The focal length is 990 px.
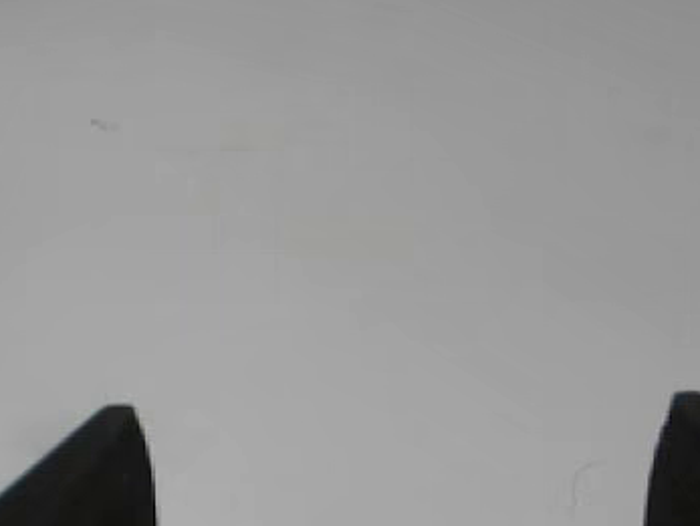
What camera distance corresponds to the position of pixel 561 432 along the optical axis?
1.154ft

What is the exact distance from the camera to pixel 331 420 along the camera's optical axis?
1.161 ft

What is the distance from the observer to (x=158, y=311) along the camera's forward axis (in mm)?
383

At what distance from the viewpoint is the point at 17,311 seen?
383 mm

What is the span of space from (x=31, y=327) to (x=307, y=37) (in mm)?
197

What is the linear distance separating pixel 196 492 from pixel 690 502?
0.253 m

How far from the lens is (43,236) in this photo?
1.329ft

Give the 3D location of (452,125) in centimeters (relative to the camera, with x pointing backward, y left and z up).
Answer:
(-44.9, -4.7, 6.2)

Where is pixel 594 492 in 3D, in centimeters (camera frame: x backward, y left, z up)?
(-33.7, -8.4, -8.0)

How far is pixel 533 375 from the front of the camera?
0.366 meters

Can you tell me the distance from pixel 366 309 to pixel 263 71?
0.473 feet

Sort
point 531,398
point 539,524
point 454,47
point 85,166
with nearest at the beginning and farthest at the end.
point 539,524 < point 531,398 < point 85,166 < point 454,47

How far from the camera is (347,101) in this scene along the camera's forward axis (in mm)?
457

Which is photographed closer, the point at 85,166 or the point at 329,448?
the point at 329,448

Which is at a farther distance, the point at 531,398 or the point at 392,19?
the point at 392,19

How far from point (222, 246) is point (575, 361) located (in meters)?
0.147

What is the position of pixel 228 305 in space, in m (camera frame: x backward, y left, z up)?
(-0.385, 0.046, -0.016)

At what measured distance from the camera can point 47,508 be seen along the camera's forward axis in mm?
93

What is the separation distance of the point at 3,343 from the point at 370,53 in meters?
0.216

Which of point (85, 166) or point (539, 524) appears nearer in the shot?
point (539, 524)

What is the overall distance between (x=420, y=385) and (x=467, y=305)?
0.042m

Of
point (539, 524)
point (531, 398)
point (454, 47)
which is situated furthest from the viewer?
point (454, 47)

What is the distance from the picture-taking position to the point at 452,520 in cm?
33.1
